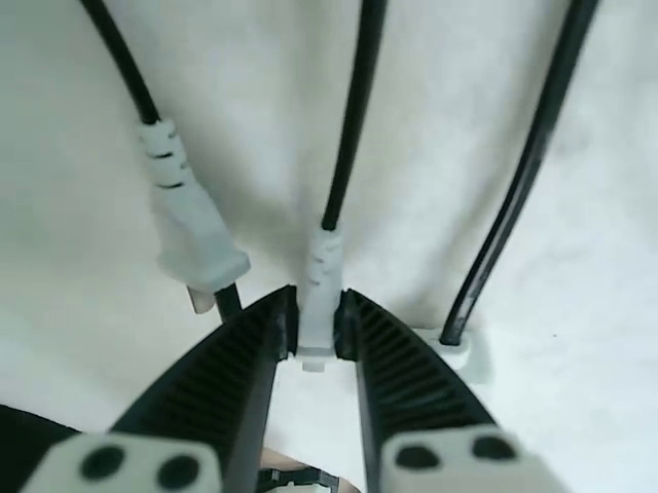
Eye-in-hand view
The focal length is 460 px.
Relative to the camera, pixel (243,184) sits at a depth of eleven centimetres.
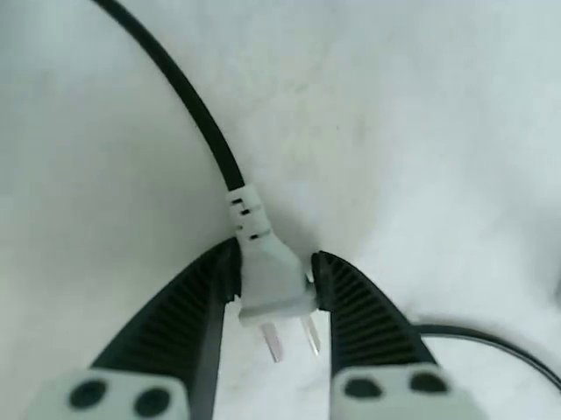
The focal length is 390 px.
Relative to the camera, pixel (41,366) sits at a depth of fourteen centimetres.
